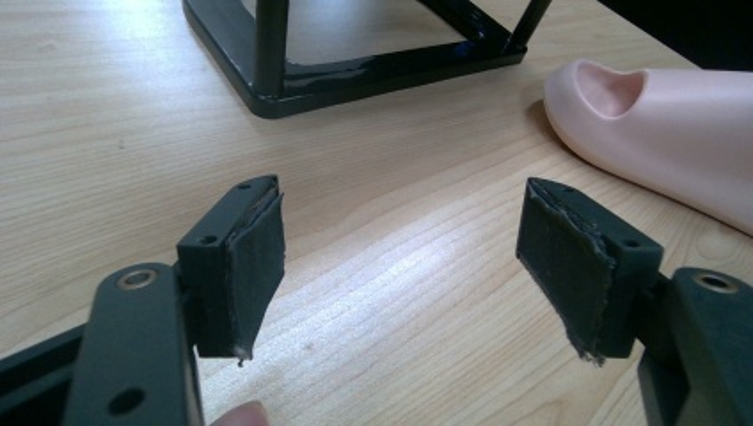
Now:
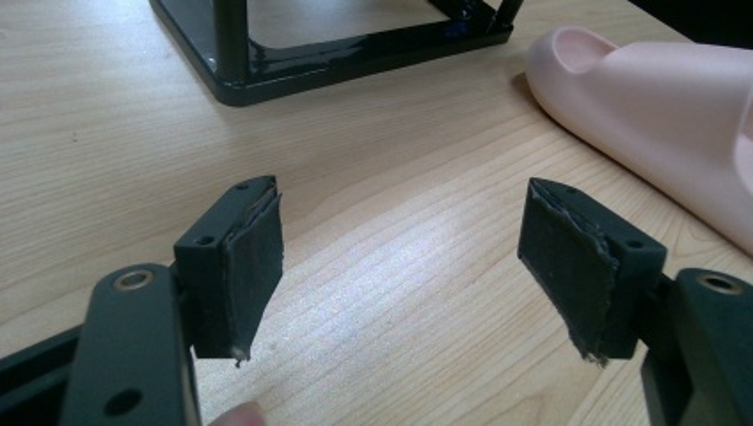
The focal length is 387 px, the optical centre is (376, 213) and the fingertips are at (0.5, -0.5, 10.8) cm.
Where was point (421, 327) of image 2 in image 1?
[447, 333]
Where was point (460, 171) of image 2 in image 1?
[480, 185]
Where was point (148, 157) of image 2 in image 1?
[189, 164]
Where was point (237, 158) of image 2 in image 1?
[271, 168]
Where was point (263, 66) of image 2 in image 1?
[296, 81]
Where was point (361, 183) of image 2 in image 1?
[387, 195]
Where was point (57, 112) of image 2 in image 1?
[105, 120]
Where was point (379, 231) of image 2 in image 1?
[405, 241]
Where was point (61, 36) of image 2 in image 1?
[106, 48]
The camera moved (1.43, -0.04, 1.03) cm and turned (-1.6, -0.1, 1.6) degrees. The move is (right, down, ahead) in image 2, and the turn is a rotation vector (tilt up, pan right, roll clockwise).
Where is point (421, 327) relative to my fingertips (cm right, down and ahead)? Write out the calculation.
Match in image 1: (447, 333)
Lens distortion: small
With the camera's turn undone = (447, 333) rotated by (1.6, 0.1, -1.6) degrees = (450, 319)
Parallax in x = 450 − 421 = 29 px
Pixels from centre = 450 − 376 = 74 px
Depth = (focal length × move right − pixels from centre × move ahead) / parallax = (387 × 1.43 − 74 × 1.03) / 29 = (553.41 − 76.22) / 29 = 477.19 / 29 = 16.5 cm
Right of the camera = (x − centre x) × depth / focal length = (421 − 376) × 16.5 / 387 = 1.9 cm
Down from the camera = (y − centre y) × depth / focal length = (327 − 213) × 16.5 / 387 = 4.9 cm
From the fingertips = (right, down, depth) − fingertips = (1.9, 4.9, 16.5) − (0.5, -0.5, 10.8) = (1.4, 5.4, 5.7) cm
Would the fingertips close on that exact spot? no
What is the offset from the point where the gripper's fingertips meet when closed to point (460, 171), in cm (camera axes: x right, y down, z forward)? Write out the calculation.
Match in image 1: (480, 185)
Lens distortion: small
With the camera's turn undone = (480, 185) rotated by (1.6, 0.1, -1.6) degrees = (480, 171)
Parallax in x = 480 − 460 = 20 px
Pixels from centre = 480 − 376 = 104 px
Depth = (focal length × move right − pixels from centre × move ahead) / parallax = (387 × 1.43 − 104 × 1.03) / 20 = (553.41 − 107.12) / 20 = 446.29 / 20 = 22.3 cm
Right of the camera = (x − centre x) × depth / focal length = (460 − 376) × 22.3 / 387 = 4.8 cm
Down from the camera = (y − centre y) × depth / focal length = (171 − 213) × 22.3 / 387 = -2.4 cm
From the fingertips = (right, down, depth) − fingertips = (4.8, -2.4, 22.3) − (0.5, -0.5, 10.8) = (4.3, -1.9, 11.5) cm
Would the fingertips close on that exact spot? no
